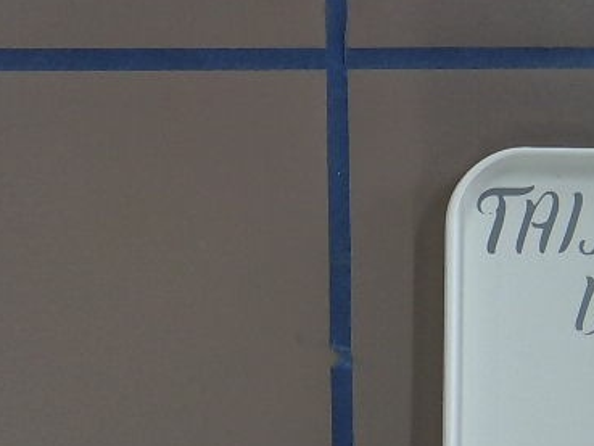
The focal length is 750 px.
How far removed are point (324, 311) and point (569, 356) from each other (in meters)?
0.117

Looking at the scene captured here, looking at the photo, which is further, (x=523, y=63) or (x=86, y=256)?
(x=523, y=63)

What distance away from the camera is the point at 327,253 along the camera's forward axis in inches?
13.55

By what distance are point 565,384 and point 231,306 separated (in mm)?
160

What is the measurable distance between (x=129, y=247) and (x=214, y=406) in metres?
0.082

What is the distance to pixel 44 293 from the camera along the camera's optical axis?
0.329m

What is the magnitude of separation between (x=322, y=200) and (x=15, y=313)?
147mm

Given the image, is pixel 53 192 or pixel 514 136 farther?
pixel 514 136

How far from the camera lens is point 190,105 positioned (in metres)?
0.336

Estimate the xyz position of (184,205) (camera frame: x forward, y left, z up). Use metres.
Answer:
(0.336, 0.051, 0.008)

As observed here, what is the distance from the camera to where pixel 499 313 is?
0.352 metres

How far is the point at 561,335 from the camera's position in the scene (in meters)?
0.356

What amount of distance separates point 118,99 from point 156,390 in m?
0.133

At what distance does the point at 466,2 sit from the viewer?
35.1 cm

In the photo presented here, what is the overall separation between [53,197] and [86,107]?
0.043m

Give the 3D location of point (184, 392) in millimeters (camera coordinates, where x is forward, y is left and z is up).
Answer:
(337, 51, -77)

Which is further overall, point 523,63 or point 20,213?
point 523,63

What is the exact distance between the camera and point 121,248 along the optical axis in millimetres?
333

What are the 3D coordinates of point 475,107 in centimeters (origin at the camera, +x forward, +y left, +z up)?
(35.2, -8.2, 5.3)

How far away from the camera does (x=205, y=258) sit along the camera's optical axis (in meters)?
0.337

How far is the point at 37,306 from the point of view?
12.92 inches
